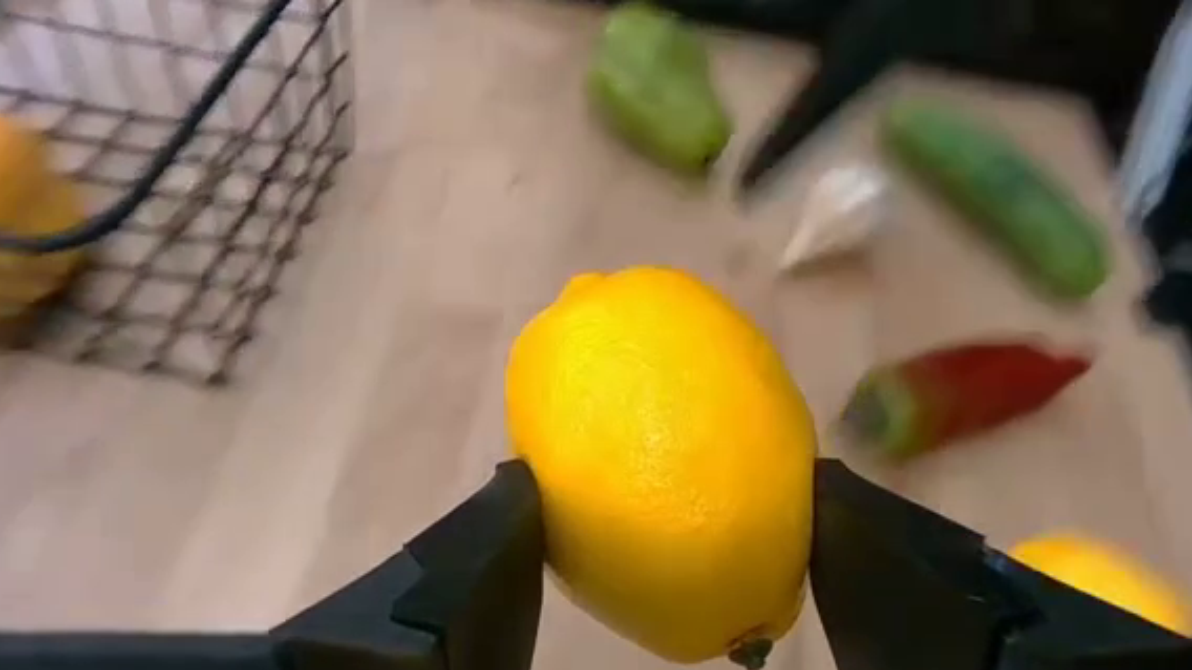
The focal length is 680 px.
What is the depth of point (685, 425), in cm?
9.3
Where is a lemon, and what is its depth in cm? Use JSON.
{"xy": [657, 412], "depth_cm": 9.4}
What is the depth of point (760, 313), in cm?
35.1
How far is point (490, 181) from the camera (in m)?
0.378
